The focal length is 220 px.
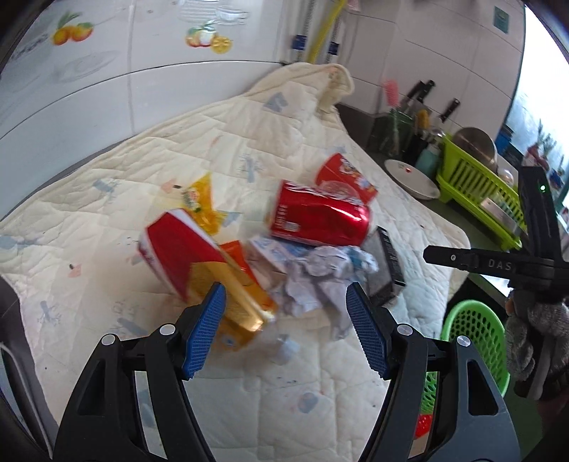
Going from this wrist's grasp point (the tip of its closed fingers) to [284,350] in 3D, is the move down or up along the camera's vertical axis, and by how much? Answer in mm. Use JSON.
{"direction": "down", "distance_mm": 93}

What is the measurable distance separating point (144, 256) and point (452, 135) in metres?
0.77

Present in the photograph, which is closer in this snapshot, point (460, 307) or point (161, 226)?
point (161, 226)

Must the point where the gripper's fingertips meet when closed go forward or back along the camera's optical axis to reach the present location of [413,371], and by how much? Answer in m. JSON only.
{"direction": "back", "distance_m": 0.080}

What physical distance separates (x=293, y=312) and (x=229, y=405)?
121 mm

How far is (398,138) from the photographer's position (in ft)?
2.17

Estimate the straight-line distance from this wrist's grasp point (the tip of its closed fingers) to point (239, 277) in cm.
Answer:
6.8

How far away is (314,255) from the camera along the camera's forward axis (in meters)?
0.22

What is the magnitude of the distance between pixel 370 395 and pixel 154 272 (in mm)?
256

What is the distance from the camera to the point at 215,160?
0.36 meters

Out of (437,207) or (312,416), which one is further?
(437,207)

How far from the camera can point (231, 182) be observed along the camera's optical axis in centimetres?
37.4

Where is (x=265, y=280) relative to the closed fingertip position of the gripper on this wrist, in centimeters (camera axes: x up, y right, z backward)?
(-2.7, -2.6, -13.3)

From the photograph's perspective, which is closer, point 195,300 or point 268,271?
point 195,300

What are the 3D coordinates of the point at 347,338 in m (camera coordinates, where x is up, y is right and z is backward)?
(-0.126, 0.071, -0.226)

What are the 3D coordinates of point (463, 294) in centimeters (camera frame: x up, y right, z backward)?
(-16.3, 44.4, -39.7)

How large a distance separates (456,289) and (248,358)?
0.46 m

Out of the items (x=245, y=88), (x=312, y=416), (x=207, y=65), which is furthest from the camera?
(x=245, y=88)

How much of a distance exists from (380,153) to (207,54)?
63.5 cm

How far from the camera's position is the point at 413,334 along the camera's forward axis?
0.222 ft

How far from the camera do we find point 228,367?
0.603 feet

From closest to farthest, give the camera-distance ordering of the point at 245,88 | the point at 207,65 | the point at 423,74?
the point at 207,65 → the point at 245,88 → the point at 423,74

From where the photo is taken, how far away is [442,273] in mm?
318

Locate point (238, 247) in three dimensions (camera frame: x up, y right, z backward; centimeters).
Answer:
(-2.3, -6.2, -28.4)

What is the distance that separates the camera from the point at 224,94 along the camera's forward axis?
362 mm

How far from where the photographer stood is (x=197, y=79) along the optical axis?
29.5 cm

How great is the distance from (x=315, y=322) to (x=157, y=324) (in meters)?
0.18
